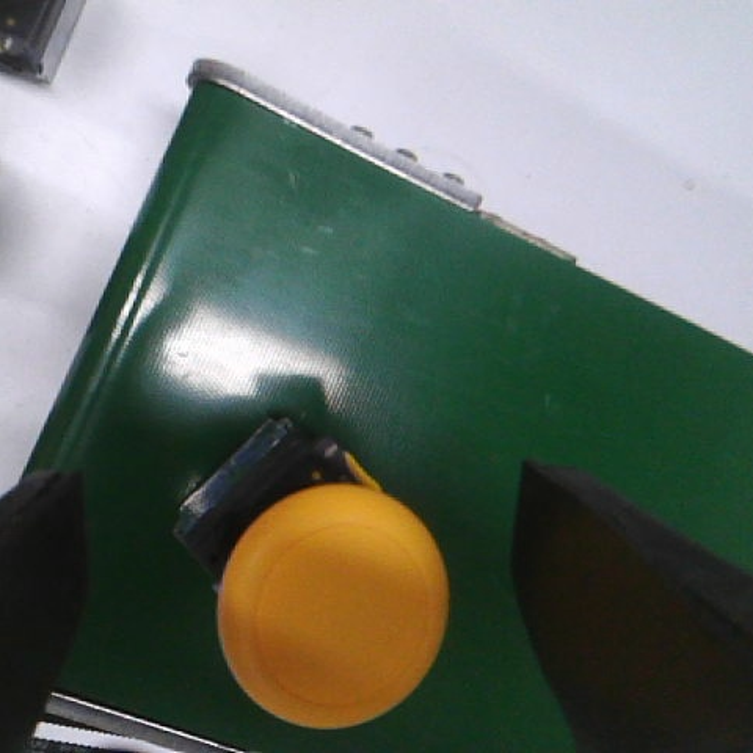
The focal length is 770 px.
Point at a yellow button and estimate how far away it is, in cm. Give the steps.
Position in the image: (336, 589)
Endpoints: (218, 606), (447, 606)
Span in the image = 447 - 218 = 229 px
Real span ~ 3.8 cm
Distance = focal length * real span / span in the image = 770 * 3.8 / 229 = 12.8 cm
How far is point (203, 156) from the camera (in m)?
0.189
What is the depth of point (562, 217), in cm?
28.4
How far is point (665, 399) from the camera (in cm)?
21.6
